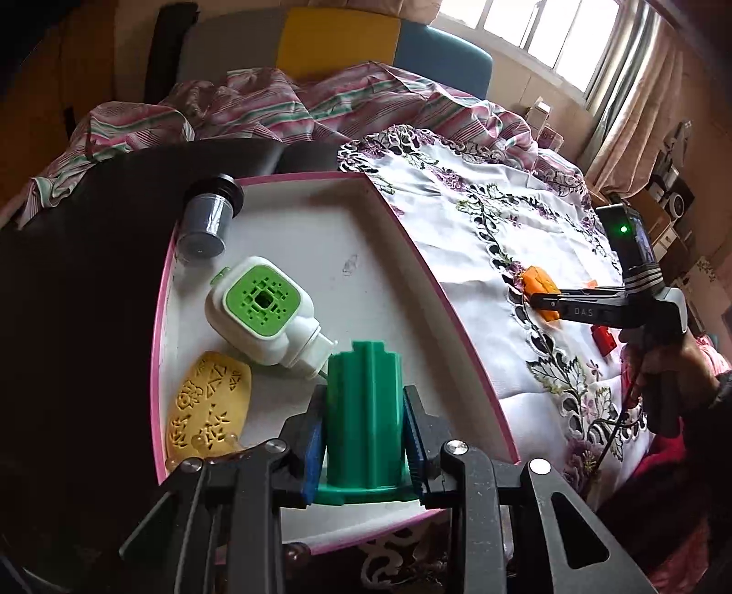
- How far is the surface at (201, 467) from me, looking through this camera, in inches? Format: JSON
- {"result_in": 2.5}
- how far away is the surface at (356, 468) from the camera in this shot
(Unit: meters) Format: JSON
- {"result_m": 0.086}
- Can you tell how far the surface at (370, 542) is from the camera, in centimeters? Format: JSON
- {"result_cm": 12.5}
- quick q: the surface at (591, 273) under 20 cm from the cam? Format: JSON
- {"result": false}
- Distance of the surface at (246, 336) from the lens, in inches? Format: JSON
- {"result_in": 5.3}
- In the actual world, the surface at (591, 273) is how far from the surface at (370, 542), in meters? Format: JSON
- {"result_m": 0.525}
